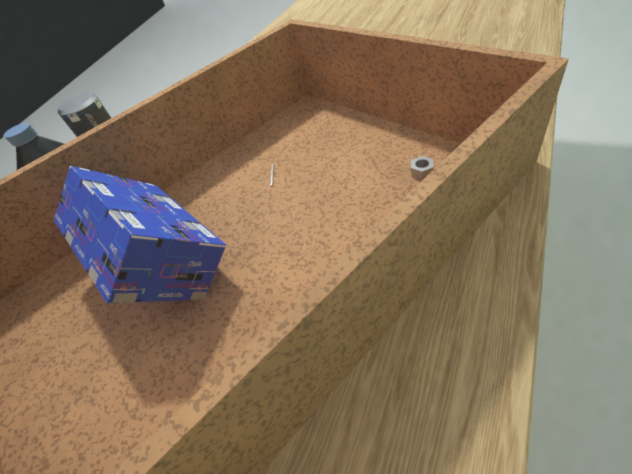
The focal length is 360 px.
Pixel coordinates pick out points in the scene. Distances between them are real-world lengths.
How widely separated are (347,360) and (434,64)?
350mm

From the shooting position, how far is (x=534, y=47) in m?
0.598

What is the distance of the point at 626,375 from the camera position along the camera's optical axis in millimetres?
926

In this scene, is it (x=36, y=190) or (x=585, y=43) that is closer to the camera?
(x=36, y=190)

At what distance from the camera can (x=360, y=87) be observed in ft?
1.751

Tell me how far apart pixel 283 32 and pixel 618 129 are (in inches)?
64.86

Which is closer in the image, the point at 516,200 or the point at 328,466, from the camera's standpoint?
the point at 328,466

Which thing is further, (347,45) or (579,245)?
(579,245)

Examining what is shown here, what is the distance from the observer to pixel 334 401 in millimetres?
292

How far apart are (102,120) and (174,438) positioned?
461mm

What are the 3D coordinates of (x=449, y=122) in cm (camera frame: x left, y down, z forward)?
(-17.1, -14.7, 45.9)

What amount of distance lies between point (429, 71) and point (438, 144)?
92 mm

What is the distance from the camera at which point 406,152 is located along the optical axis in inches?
18.82

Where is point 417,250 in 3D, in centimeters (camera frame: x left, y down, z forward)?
(-8.1, 1.1, 28.8)

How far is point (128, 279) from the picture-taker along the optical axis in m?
0.309

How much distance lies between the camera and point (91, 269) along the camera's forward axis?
0.332 m

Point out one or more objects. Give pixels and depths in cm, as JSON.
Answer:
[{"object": "box", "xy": [136, 239], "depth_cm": 29.8}, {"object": "nut", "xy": [421, 164], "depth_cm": 44.8}]

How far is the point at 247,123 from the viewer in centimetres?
58.1
